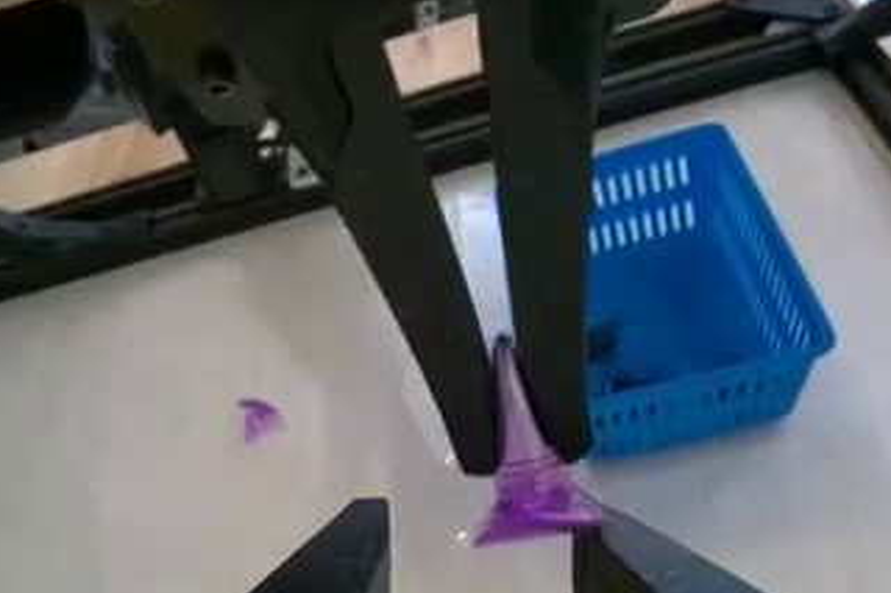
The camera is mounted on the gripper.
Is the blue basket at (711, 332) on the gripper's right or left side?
It's right for the blue basket.
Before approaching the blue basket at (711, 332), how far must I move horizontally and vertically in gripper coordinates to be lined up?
Go 4.9 inches right and 2.5 inches down.
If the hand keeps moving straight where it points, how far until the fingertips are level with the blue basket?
12.2 inches or so.
